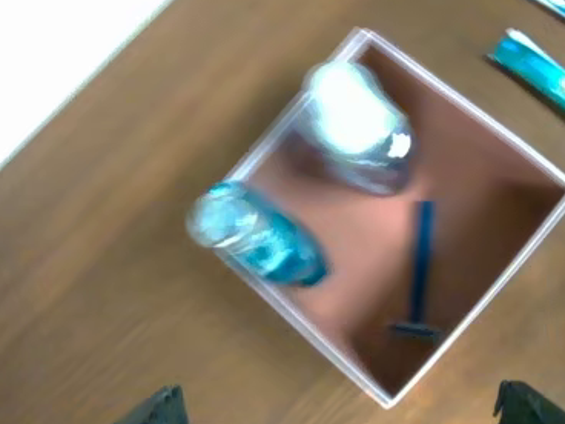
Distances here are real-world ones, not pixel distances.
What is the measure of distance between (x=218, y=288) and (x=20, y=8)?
0.287 meters

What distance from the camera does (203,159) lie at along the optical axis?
1.589 ft

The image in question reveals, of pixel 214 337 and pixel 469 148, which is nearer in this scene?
pixel 469 148

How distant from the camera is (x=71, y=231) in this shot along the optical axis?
50.7cm

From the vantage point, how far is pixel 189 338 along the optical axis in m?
0.455

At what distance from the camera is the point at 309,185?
0.449 metres

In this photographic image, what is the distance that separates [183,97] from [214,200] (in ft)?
0.834

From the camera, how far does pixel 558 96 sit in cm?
39.2

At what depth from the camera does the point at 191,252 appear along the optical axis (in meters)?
0.470

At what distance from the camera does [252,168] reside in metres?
0.385

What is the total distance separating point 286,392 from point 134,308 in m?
0.161

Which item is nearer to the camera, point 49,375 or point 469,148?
point 469,148

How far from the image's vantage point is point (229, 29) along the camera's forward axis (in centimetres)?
50.4

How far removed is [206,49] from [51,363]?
0.331 m

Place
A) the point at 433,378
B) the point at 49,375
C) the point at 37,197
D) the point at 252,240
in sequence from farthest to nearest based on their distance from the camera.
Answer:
the point at 37,197, the point at 49,375, the point at 433,378, the point at 252,240

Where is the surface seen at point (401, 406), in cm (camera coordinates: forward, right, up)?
(39.5, 9.8, -16.0)

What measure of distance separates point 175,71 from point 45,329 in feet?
0.903

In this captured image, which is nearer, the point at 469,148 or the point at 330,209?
the point at 469,148

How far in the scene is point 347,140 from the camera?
0.312m

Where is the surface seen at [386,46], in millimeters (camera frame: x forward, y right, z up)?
(360, 76, 120)

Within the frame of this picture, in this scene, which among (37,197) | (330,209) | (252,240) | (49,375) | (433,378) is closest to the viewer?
(252,240)

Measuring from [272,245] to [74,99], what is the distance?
334mm

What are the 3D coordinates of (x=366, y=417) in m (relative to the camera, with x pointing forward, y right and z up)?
(0.401, 0.070, -0.170)
